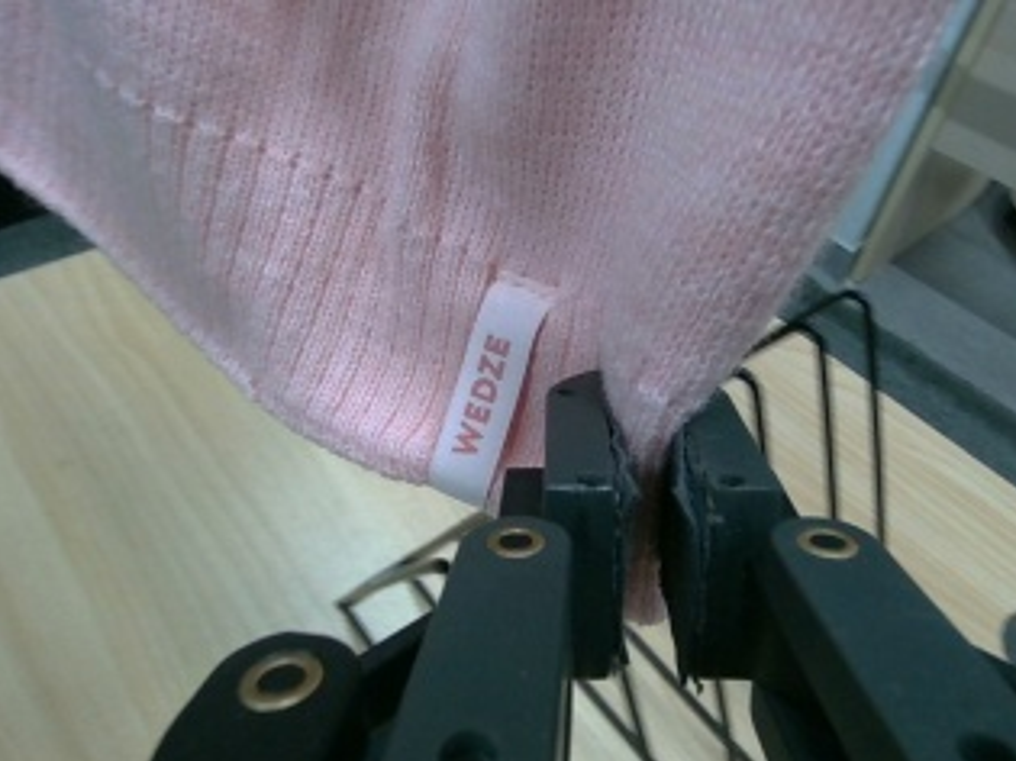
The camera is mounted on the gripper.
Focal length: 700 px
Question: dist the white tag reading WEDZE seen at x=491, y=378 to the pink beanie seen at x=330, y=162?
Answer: 4.8 centimetres

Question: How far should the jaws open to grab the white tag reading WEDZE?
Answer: 1.1 centimetres

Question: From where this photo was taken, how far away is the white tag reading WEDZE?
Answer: 12.7 centimetres

